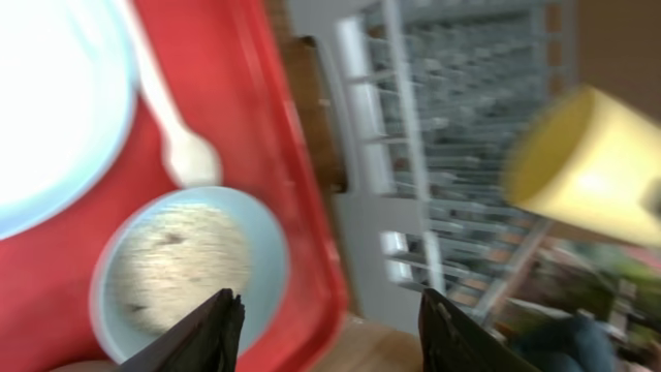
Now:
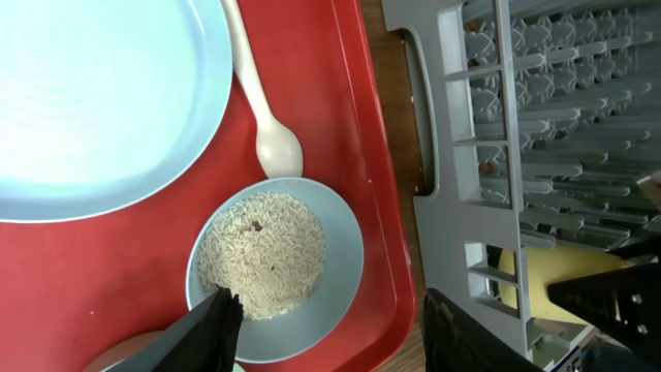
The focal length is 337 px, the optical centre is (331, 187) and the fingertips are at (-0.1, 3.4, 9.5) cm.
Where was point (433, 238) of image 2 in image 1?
[354, 231]
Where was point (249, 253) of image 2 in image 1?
[168, 268]
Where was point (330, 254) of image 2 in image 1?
[254, 259]
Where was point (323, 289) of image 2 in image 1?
[251, 294]
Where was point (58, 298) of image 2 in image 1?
out of view
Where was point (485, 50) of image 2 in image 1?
[387, 55]
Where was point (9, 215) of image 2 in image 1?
out of view
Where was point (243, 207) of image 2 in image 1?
[156, 221]
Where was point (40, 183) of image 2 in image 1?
out of view
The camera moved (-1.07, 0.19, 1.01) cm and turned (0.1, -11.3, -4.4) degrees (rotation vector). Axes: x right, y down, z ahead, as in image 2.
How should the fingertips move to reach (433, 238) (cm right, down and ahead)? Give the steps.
In image 1: (354, 231)
Lens distortion: small
Without the rotation = (354, 231) rotated by (-0.1, 11.3, 4.4) degrees = (419, 237)
Disparity in x = 419 - 433 = -14 px
Pixels from centre = 419 - 331 = 88 px
Depth = (focal length · move right - pixels from centre · move ahead) / disparity = (337 · (-1.07) - 88 · 1.01) / (-14) = (-360.59 - 88.88) / (-14) = -449.47 / (-14) = 32.1 cm
Right of the camera = (x - centre x) · depth / focal length = (433 - 331) · 32.1 / 337 = 9.7 cm
Down from the camera = (y - centre y) · depth / focal length = (238 - 187) · 32.1 / 337 = 4.9 cm
From the fingertips = (right, down, depth) - fingertips = (9.7, 4.9, 32.1) - (-0.1, 3.4, 9.5) = (9.8, 1.5, 22.6) cm
Between the fingers? no
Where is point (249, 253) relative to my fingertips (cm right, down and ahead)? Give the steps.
In image 1: (168, 268)
Lens distortion: small, but there's too little parallax to triangulate reliably
Depth by eye ≈ 23.4 cm
Right of the camera = (x - centre x) · depth / focal length = (249 - 331) · 23.4 / 337 = -5.7 cm
Down from the camera = (y - centre y) · depth / focal length = (253 - 187) · 23.4 / 337 = 4.6 cm
From the fingertips = (right, down, depth) - fingertips = (-5.7, 4.6, 23.4) - (-0.1, 3.4, 9.5) = (-5.6, 1.2, 13.9) cm
Between the fingers? no
